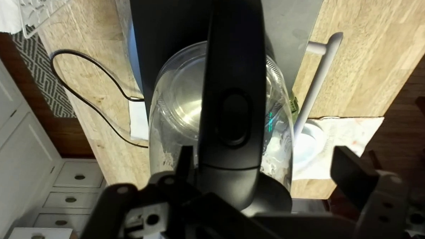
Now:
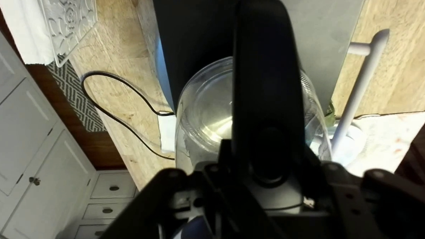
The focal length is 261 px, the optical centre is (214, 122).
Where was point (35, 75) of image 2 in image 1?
[1, 52]
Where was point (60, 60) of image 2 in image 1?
[28, 32]
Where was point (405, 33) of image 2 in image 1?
[364, 42]
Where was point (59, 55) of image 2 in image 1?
[27, 26]
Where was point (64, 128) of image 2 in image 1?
[29, 111]
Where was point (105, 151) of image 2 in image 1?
[72, 138]
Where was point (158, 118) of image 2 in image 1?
[128, 103]
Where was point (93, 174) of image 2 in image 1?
[58, 162]
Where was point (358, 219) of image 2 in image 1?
on the gripper
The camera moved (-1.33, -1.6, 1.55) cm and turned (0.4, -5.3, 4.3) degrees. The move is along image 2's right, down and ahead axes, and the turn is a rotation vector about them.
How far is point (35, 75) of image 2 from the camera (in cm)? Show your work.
Match in image 1: (1, 52)
Lens distortion: small
Corrected for the turn = (1, 52) rotated by (-0.4, 5.3, -4.3) degrees = (35, 73)
Parallax in y = 73 - 75 = -2 px, too small to triangulate
Depth by eye ≈ 153.8 cm
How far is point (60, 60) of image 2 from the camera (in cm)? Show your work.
Match in image 1: (28, 32)
Lens distortion: small
Corrected for the turn = (28, 32) rotated by (-0.4, 5.3, -4.3) degrees = (57, 52)
Parallax in y = 52 - 60 = -8 px, too small to triangulate
Depth by eye ≈ 36.3 cm
